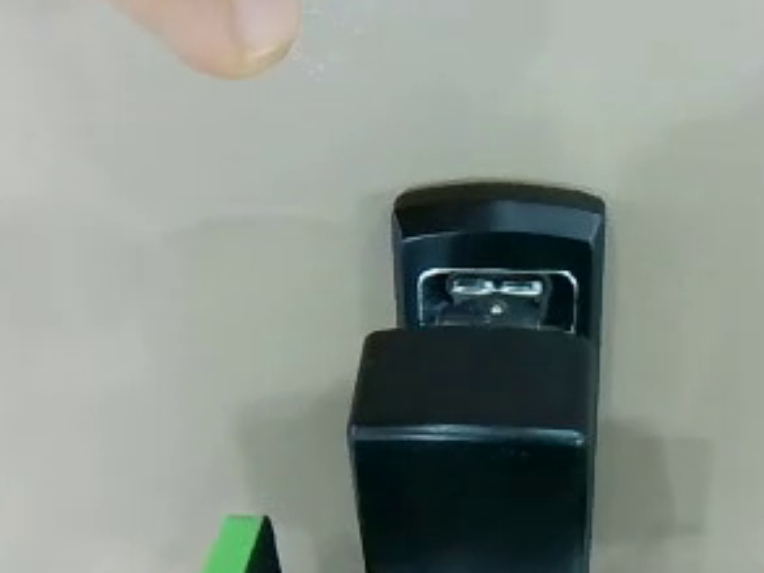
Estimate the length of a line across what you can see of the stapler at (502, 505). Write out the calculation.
Physical size ≈ 2.8 cm
Opposite edges: (354, 498), (594, 510)
Apparent size = √((594 - 354)² + (510 - 498)²) = 240 px
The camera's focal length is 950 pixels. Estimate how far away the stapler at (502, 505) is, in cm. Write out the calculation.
Depth = focal length × physical size / apparent size = 950 × 2.8 / 240 = 11.1 cm
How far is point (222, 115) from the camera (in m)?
0.145
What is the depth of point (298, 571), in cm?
18.0
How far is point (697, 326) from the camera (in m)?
0.155
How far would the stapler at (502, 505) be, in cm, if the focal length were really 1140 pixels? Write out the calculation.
Depth = focal length × physical size / apparent size = 1140 × 2.8 / 240 = 13.3 cm
